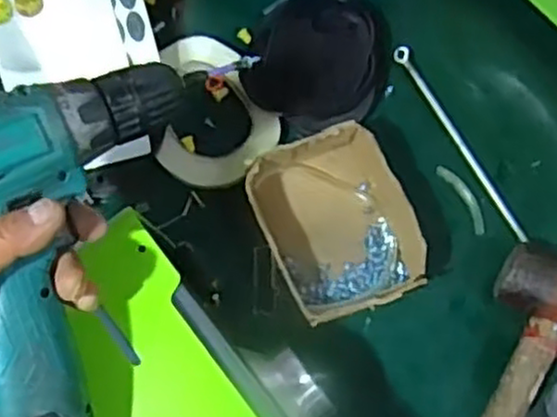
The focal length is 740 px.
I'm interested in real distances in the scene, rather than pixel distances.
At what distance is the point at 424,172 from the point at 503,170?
0.065 metres

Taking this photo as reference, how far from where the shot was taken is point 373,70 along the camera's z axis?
599 millimetres

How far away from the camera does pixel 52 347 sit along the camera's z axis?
1.295 ft

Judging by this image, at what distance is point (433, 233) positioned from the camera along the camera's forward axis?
611mm

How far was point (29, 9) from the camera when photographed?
595 millimetres

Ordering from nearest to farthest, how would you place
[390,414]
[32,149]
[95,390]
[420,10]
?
1. [32,149]
2. [95,390]
3. [390,414]
4. [420,10]

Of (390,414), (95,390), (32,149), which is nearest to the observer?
(32,149)

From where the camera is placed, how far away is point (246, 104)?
0.612m

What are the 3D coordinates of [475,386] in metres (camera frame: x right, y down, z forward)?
(0.157, 0.142, 0.581)

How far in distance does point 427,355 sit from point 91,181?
0.309 m

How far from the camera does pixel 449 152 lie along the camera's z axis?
1.993 feet

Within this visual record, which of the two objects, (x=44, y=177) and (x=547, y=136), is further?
(x=547, y=136)

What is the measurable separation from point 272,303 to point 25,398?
242mm

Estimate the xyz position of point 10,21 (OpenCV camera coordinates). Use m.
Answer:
(-0.212, -0.148, 0.593)

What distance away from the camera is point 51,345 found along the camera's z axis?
1.293 ft

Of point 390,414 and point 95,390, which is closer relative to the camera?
point 95,390

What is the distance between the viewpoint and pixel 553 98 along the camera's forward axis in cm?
61.7

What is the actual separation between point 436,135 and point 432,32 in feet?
0.306

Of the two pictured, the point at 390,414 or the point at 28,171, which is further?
the point at 390,414

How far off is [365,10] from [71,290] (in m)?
0.342

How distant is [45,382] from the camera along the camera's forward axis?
390mm

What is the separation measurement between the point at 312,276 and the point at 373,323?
62 millimetres

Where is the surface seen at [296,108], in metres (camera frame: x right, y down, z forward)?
(0.015, -0.083, 0.613)
